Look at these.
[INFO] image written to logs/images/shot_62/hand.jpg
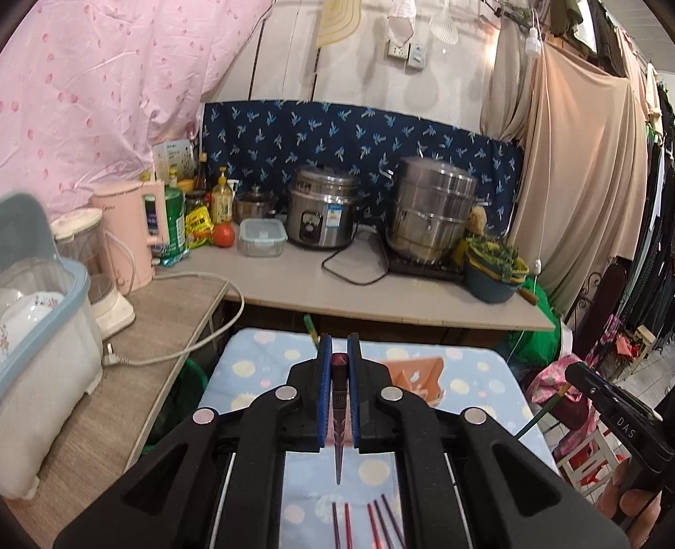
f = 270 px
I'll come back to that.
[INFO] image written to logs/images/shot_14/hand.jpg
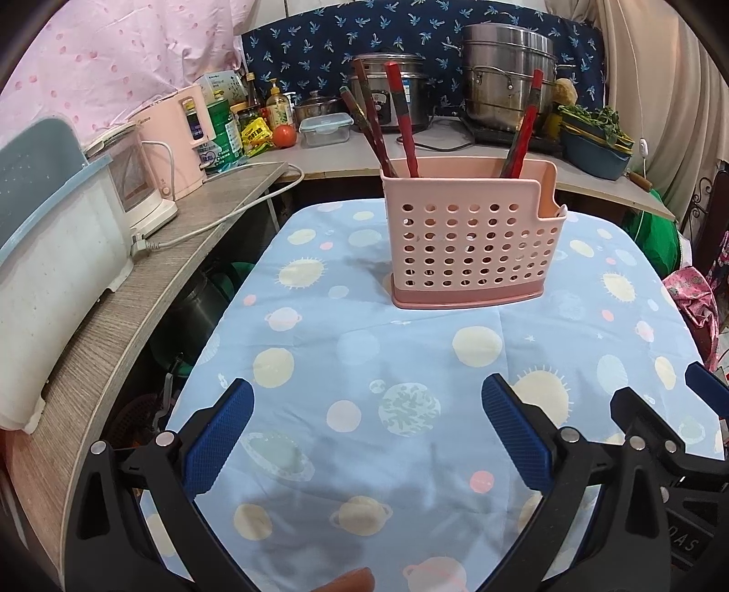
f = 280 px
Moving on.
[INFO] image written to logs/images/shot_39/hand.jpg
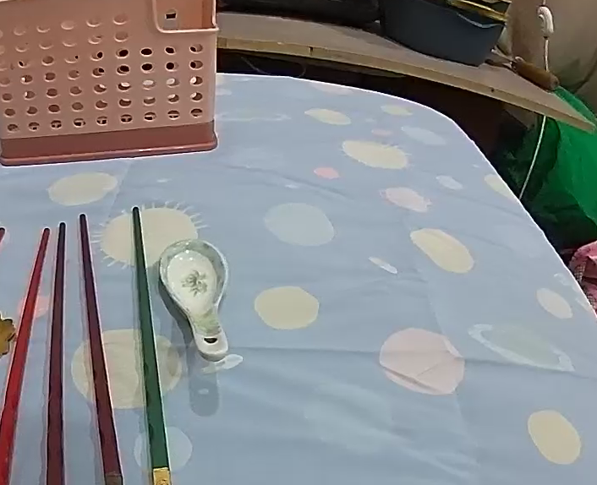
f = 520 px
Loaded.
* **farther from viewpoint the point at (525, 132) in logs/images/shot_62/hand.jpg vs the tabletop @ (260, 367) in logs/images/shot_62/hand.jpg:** The point at (525, 132) in logs/images/shot_62/hand.jpg
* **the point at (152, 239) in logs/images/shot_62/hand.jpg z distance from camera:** 21.3in
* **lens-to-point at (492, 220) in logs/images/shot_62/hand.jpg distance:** 40.9in
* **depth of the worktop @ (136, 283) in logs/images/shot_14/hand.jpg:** 11.6in
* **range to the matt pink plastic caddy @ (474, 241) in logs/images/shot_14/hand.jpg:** 9.4in
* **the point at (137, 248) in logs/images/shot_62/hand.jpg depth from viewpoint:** 19.8in
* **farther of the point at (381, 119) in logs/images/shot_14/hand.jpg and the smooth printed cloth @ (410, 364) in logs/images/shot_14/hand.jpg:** The point at (381, 119) in logs/images/shot_14/hand.jpg
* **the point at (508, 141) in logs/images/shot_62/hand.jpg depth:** 38.2in
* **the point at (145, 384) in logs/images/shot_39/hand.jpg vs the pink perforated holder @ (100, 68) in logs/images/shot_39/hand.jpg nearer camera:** The point at (145, 384) in logs/images/shot_39/hand.jpg
